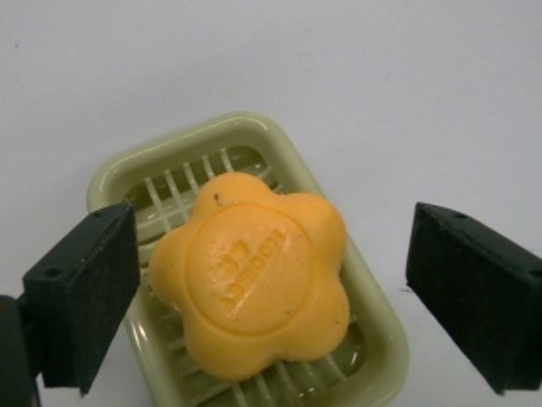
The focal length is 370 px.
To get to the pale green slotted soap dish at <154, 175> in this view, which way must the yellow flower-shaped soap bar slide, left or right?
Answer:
left
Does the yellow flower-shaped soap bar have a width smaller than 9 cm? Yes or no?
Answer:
Yes
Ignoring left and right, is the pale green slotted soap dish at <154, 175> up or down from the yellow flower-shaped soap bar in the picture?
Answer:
up
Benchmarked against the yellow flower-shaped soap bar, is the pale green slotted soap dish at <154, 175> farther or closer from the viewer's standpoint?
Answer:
farther
